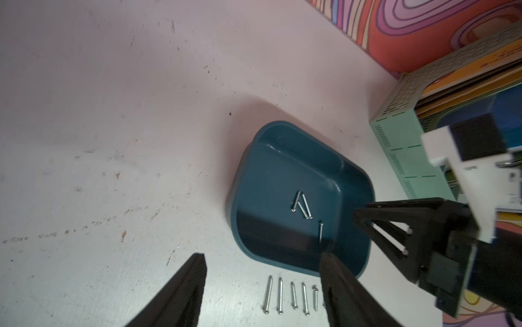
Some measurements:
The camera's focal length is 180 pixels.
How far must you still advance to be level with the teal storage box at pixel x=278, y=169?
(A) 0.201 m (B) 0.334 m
(A)

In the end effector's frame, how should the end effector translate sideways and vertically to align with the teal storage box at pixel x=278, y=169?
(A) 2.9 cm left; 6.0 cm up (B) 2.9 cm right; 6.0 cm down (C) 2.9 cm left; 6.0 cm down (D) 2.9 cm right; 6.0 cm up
(B)

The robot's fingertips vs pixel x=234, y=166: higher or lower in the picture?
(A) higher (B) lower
(B)

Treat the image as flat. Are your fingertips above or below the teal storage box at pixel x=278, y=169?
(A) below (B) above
(A)

